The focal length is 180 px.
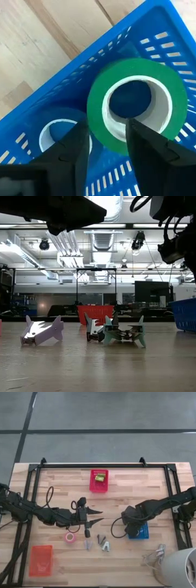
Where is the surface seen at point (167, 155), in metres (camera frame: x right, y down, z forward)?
(0.025, 0.020, 0.064)

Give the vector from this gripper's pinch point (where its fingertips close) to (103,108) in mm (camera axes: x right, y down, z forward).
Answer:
(-5, -12, 2)

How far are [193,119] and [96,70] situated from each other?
0.291 feet

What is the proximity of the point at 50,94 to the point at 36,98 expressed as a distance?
2.1 centimetres

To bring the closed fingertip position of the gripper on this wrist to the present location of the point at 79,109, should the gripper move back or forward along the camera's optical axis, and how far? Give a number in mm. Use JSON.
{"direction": "forward", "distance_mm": 31}

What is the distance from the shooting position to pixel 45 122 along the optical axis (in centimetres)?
14.1

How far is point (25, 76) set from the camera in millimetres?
154

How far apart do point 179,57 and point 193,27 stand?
0.188 ft

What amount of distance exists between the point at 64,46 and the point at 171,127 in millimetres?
103

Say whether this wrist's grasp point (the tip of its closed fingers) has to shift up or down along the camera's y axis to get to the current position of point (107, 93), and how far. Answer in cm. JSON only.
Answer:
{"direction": "up", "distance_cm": 2.1}

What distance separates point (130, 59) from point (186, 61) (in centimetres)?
3.2

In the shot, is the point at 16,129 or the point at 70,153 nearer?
the point at 70,153

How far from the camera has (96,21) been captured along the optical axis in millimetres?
142

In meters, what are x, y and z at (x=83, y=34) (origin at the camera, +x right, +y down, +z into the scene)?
(-0.012, -0.052, 0.145)

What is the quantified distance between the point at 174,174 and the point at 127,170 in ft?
0.346

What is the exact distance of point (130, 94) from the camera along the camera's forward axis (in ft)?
0.512

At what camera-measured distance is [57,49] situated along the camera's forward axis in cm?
14.8

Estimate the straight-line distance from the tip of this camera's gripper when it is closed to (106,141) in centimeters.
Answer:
1.2

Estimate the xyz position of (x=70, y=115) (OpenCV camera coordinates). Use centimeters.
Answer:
(-2.2, 1.3, 13.7)

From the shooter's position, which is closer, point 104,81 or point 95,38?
point 104,81

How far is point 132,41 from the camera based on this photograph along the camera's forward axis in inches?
5.57

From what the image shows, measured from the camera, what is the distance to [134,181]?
0.141 metres

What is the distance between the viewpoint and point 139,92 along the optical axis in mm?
156

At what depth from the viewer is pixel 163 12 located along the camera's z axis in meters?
0.089

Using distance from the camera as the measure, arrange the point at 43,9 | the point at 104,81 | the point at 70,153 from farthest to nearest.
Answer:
the point at 43,9 → the point at 104,81 → the point at 70,153

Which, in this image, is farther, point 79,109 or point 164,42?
point 79,109

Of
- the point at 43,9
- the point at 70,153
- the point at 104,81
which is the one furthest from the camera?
the point at 43,9
